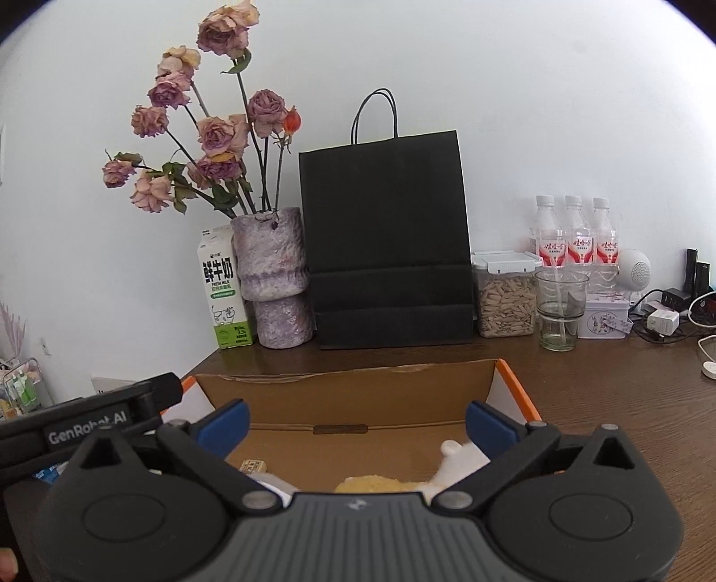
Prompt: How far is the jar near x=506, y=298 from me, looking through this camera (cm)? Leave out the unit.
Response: 48.3

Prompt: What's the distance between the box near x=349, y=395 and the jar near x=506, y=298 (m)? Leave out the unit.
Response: 0.306

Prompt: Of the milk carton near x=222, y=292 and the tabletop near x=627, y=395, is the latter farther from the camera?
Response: no

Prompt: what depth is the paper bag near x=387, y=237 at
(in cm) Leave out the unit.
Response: 48.9

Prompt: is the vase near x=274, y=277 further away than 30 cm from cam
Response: yes

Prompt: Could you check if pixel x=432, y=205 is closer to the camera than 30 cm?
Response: no

